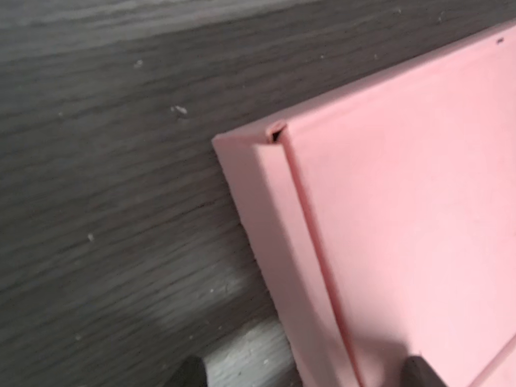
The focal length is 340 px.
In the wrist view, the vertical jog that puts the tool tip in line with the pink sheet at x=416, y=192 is forty-six millimetres up.
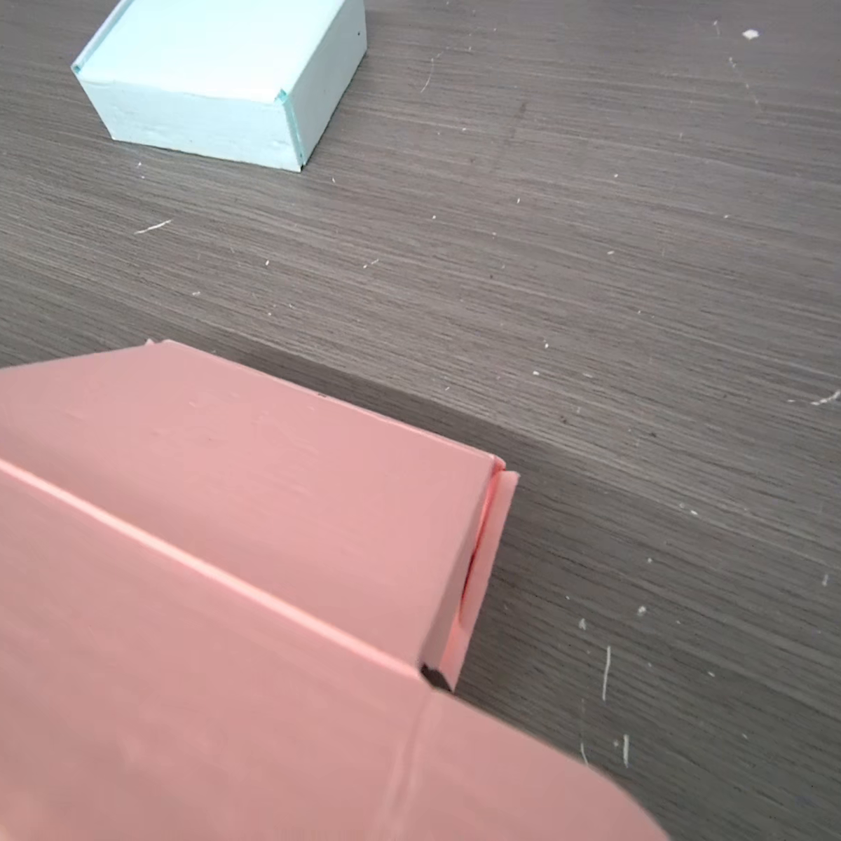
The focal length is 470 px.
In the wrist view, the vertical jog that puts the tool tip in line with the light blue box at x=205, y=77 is one hundred thirty-two millimetres up.
